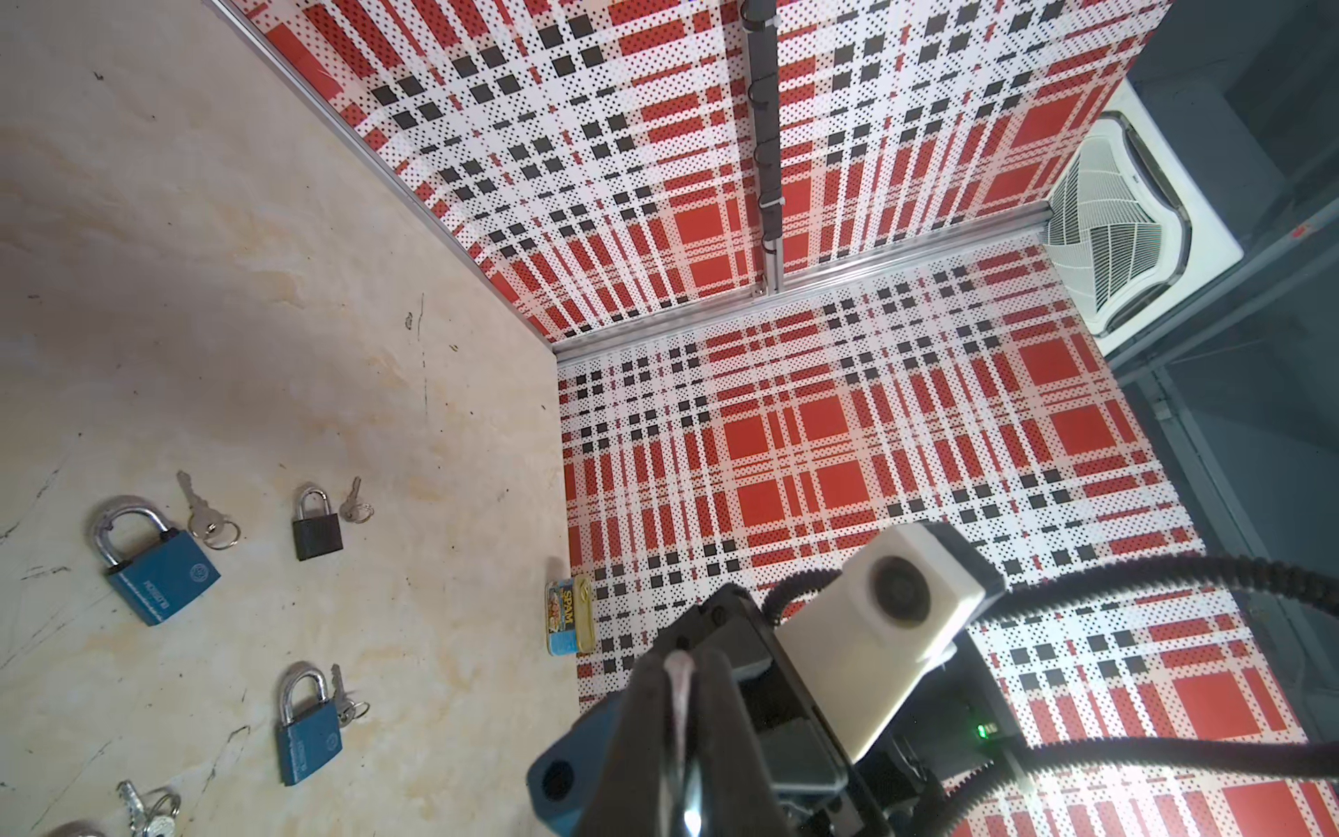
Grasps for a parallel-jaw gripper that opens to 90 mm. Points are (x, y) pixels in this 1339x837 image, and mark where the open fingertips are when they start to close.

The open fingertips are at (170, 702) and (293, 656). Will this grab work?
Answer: No

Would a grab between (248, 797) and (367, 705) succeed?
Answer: Yes

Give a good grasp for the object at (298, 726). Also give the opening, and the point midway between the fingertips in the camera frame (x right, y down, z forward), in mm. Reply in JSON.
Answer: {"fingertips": [[259, 745], [353, 689]], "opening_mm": 70, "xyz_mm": [-262, 199, 334]}

